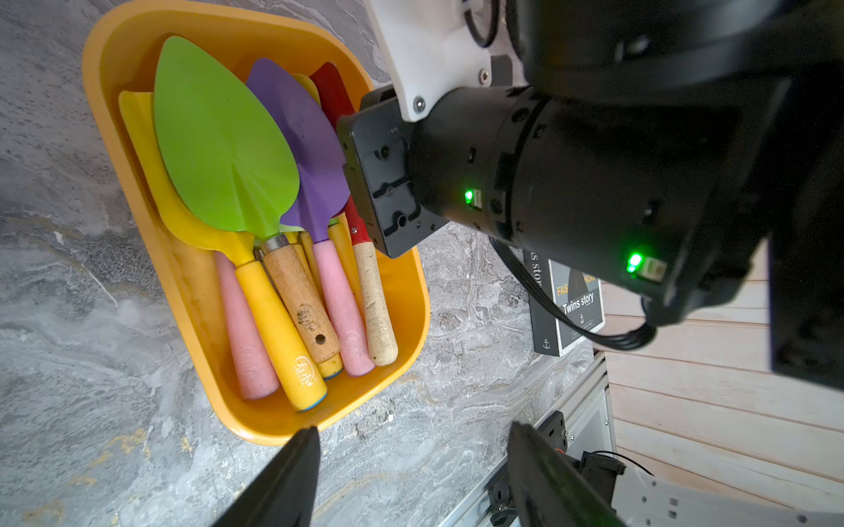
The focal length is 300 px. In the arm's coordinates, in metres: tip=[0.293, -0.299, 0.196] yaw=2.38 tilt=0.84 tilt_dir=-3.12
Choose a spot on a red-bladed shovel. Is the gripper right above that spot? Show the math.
Red-bladed shovel: pixel (374, 297)
Going straight down, the gripper lands at: (292, 364)
Offset right in the picture ≈ 0.055 m
Offset up in the picture ≈ 0.040 m
Picture right, in the arm's axes = (cos(yaw), sin(yaw)) = (cos(2.38), sin(2.38)) = (-0.724, 0.690)
Picture up, in the arm's axes = (-sin(yaw), cos(yaw)) = (-0.690, -0.724)
Move = offset right × picture right + offset up × picture up = 0.055 × (-0.724, 0.690) + 0.040 × (-0.690, -0.724) = (-0.067, 0.009) m
Goal = tip + move = (0.293, -0.299) + (-0.067, 0.009) = (0.226, -0.290) m
Distance to move = √((-0.067)² + 0.009²) = 0.068 m
Lined up (within 0.02 m)? 0.068 ≥ 0.02, so no
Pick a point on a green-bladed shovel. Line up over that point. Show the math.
Green-bladed shovel: pixel (223, 141)
Going straight down, the gripper lands at: (292, 364)
Offset right in the picture ≈ -0.046 m
Offset up in the picture ≈ 0.125 m
Picture right, in the arm's axes = (cos(yaw), sin(yaw)) = (cos(2.38), sin(2.38)) = (-0.724, 0.690)
Picture up, in the arm's axes = (-sin(yaw), cos(yaw)) = (-0.690, -0.724)
Move = offset right × picture right + offset up × picture up = -0.046 × (-0.724, 0.690) + 0.125 × (-0.690, -0.724) = (-0.053, -0.122) m
Goal = tip + move = (0.293, -0.299) + (-0.053, -0.122) = (0.240, -0.421) m
Distance to move = √((-0.053)² + (-0.122)²) = 0.133 m
Lined up before moving (within 0.02 m)? 0.133 ≥ 0.02, so no
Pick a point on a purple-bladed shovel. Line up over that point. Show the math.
Purple-bladed shovel: pixel (311, 150)
Going straight down, the gripper lands at: (292, 364)
Offset right in the picture ≈ 0.004 m
Offset up in the picture ≈ 0.134 m
Picture right, in the arm's axes = (cos(yaw), sin(yaw)) = (cos(2.38), sin(2.38)) = (-0.724, 0.690)
Picture up, in the arm's axes = (-sin(yaw), cos(yaw)) = (-0.690, -0.724)
Move = offset right × picture right + offset up × picture up = 0.004 × (-0.724, 0.690) + 0.134 × (-0.690, -0.724) = (-0.095, -0.094) m
Goal = tip + move = (0.293, -0.299) + (-0.095, -0.094) = (0.198, -0.393) m
Distance to move = √((-0.095)² + (-0.094)²) = 0.134 m
Lined up before moving (within 0.02 m)? 0.134 ≥ 0.02, so no
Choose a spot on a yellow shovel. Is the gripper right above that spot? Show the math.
Yellow shovel: pixel (273, 328)
Going straight down, the gripper lands at: (292, 364)
Offset right in the picture ≈ -0.012 m
Offset up in the picture ≈ 0.023 m
Picture right, in the arm's axes = (cos(yaw), sin(yaw)) = (cos(2.38), sin(2.38)) = (-0.724, 0.690)
Picture up, in the arm's axes = (-sin(yaw), cos(yaw)) = (-0.690, -0.724)
Move = offset right × picture right + offset up × picture up = -0.012 × (-0.724, 0.690) + 0.023 × (-0.690, -0.724) = (-0.007, -0.025) m
Goal = tip + move = (0.293, -0.299) + (-0.007, -0.025) = (0.286, -0.324) m
Distance to move = √((-0.007)² + (-0.025)²) = 0.026 m
Lined up (within 0.02 m)? 0.026 ≥ 0.02, so no
